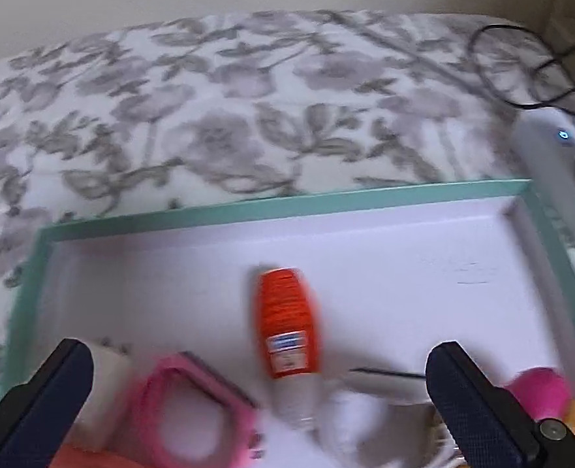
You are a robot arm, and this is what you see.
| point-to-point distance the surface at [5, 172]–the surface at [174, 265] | 18.7 centimetres |
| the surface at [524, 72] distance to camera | 32.0 centimetres |
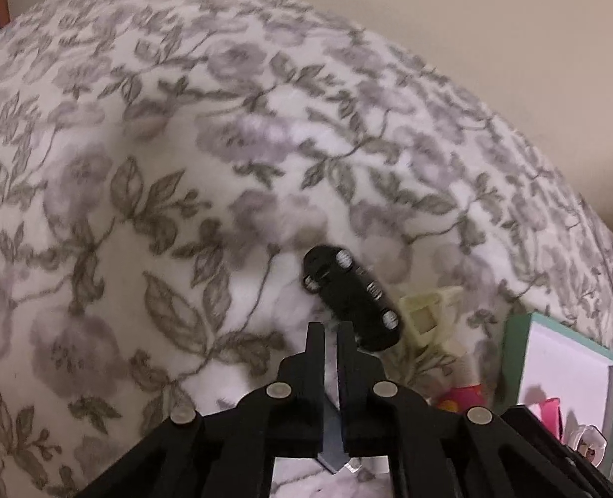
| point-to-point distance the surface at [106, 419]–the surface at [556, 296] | 41.1 centimetres |
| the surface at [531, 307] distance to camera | 23.4 centimetres |
